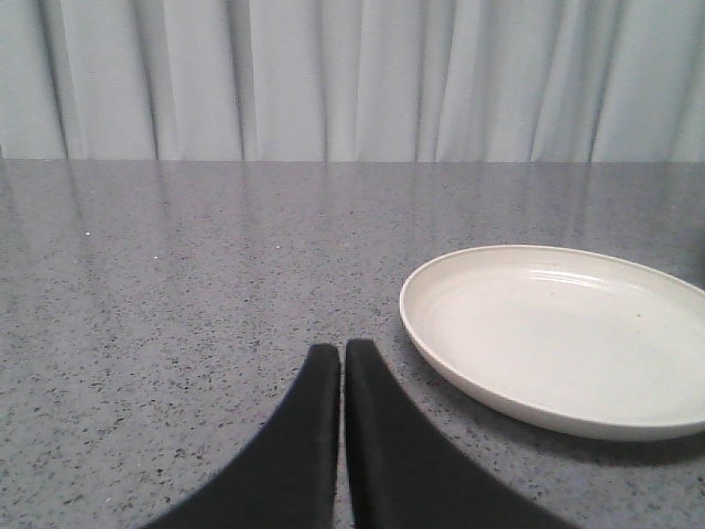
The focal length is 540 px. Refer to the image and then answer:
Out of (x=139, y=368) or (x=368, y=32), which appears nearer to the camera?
(x=139, y=368)

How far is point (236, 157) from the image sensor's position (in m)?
0.784

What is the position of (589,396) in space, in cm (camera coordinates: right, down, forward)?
(13.0, 8.0, 28.6)

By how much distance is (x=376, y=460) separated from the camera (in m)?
0.074

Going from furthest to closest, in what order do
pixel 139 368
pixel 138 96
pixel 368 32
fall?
pixel 138 96
pixel 368 32
pixel 139 368

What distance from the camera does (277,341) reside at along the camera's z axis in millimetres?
348

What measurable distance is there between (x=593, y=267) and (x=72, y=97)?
2.304 ft

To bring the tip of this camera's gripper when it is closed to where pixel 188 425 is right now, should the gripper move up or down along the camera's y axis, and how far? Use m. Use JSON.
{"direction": "down", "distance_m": 0.063}

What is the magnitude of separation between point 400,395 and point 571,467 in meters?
0.199

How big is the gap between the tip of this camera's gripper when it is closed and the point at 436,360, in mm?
168

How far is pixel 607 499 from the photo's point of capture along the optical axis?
0.234 metres

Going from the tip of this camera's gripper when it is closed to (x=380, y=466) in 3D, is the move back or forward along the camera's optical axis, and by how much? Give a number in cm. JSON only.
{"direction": "back", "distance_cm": 4.9}

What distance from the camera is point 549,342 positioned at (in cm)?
33.1

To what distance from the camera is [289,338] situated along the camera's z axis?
0.351 metres

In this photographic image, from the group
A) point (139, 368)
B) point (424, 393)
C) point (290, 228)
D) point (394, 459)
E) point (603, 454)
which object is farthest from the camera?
point (290, 228)

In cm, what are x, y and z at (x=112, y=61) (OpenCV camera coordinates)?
(-30.1, -24.2, 73.2)

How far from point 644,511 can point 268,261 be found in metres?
0.315

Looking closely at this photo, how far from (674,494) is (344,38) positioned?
24.89 inches

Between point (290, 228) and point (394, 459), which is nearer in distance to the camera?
point (394, 459)

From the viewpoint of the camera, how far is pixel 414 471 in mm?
70

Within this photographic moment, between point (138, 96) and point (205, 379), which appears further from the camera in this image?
point (138, 96)

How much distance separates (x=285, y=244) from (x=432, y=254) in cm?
13.2

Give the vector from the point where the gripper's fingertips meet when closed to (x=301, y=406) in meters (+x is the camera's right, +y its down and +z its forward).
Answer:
(-0.006, -0.003, -0.031)

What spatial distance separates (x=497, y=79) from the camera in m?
0.742

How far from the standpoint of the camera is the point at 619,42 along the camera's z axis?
0.710 m

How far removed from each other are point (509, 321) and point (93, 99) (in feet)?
2.124

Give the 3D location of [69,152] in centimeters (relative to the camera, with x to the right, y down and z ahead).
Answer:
(-38.9, -13.0, 79.6)
